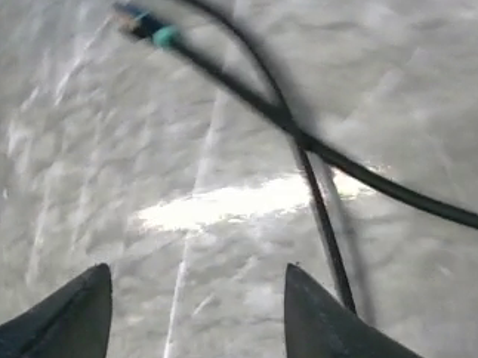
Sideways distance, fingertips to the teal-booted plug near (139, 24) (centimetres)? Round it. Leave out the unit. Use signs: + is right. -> -4
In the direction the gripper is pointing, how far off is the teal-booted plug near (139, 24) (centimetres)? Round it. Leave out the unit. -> 20
